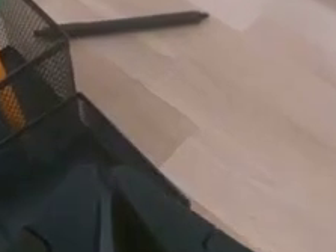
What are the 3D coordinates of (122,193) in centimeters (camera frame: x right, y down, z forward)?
(-0.9, 1.3, 9.3)

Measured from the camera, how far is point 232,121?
14.76 inches

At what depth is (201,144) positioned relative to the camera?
363 mm

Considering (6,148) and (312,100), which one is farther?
(312,100)

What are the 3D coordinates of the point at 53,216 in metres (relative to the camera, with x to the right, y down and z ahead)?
(-0.018, 0.014, 0.076)

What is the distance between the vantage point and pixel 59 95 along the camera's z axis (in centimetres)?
32.4

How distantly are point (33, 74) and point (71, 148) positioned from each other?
6.9 cm

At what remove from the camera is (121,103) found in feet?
1.239

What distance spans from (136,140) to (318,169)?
0.125 m

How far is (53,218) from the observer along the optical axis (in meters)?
0.075

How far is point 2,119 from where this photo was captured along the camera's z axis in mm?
336

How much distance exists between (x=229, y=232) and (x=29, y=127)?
0.146m

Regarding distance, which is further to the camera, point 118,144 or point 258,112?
point 258,112

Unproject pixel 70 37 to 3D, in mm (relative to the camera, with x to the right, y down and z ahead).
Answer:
(-86, -77, 412)

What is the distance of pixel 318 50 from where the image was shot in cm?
41.5

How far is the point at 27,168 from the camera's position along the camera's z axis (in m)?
0.338

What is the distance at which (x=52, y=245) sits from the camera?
66 mm

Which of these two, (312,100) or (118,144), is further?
(312,100)

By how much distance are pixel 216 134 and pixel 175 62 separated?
0.240 ft

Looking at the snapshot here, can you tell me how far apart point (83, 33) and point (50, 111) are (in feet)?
0.385

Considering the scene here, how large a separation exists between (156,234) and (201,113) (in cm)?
30.4
